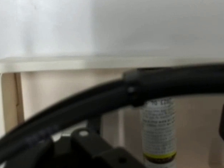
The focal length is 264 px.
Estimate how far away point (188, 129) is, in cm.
19.5
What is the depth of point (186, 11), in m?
0.178
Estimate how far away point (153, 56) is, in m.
0.177
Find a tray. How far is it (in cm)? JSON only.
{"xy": [85, 64], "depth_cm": 16.5}
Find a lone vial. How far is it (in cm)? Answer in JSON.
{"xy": [159, 126], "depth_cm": 17.3}
